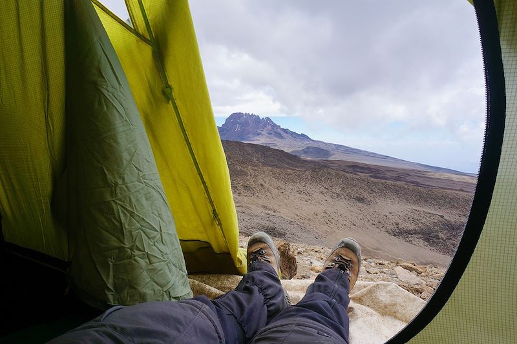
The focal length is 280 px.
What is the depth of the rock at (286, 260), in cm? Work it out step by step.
Opposite edges: (285, 242), (290, 279)
Actual span ≈ 25.5 cm
Span in pixels = sqrt((290 - 285)^2 + (279 - 242)^2) = 37 px
Depth = focal length * actual span / span in pixels = 280 * 25.5 / 37 = 193.0 cm
